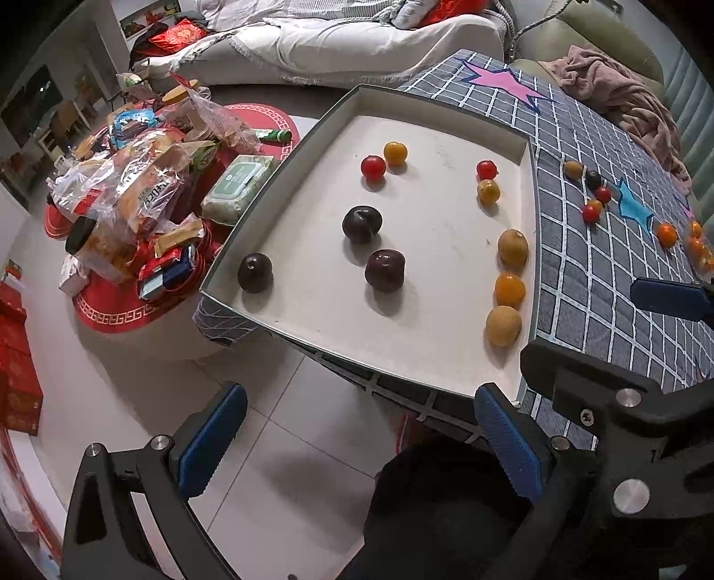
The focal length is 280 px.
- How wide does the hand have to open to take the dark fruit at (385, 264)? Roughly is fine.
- 1 inch
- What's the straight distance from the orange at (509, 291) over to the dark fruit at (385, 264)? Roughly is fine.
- 4 inches
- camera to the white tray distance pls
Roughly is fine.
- 7 inches
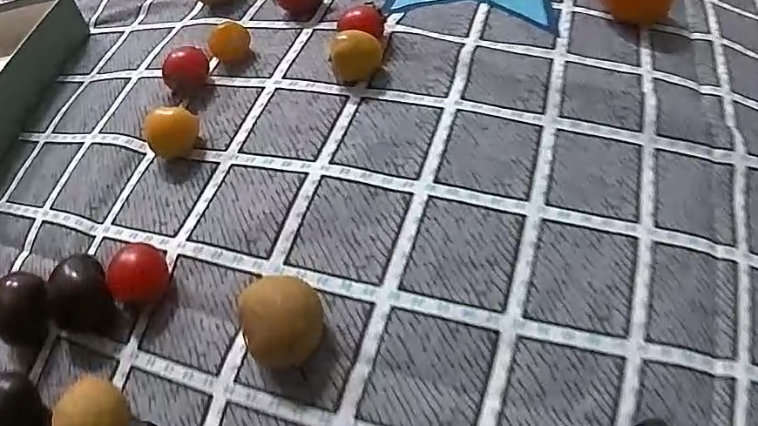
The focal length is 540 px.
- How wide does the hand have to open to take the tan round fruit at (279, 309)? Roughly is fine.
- 1 inch
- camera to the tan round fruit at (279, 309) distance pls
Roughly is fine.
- 6 inches
